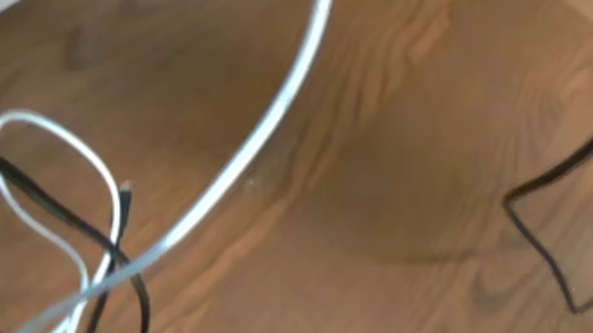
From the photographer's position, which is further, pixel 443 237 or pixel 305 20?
pixel 305 20

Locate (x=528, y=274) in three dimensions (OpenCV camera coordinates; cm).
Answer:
(23.4, 10.9, 59.8)

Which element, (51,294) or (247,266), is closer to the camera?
(51,294)

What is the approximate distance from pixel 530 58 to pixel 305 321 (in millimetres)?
465

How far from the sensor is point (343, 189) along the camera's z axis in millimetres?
589

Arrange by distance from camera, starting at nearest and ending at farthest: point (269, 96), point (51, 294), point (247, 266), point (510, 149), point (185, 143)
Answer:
point (51, 294) < point (247, 266) < point (185, 143) < point (269, 96) < point (510, 149)

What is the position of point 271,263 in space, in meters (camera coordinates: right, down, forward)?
(-0.023, 0.088, 0.533)

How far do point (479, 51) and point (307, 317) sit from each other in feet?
1.362

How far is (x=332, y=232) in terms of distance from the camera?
1.851 feet

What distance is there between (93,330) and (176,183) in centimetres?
14.9

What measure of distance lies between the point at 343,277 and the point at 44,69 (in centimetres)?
35.0

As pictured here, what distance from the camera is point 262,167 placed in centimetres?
57.9

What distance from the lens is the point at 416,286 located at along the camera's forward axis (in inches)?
22.02

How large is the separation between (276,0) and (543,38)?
0.361m

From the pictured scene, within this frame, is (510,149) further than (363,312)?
Yes

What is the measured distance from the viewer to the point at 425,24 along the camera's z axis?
736 mm

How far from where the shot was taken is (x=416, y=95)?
0.675m

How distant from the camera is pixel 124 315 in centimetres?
47.9

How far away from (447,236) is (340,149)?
0.139 metres

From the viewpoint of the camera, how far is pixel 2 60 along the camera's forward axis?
0.560m

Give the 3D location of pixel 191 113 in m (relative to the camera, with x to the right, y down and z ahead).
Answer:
(-0.105, -0.053, 0.586)

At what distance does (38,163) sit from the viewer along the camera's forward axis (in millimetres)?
520

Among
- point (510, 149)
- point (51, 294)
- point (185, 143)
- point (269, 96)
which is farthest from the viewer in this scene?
point (510, 149)
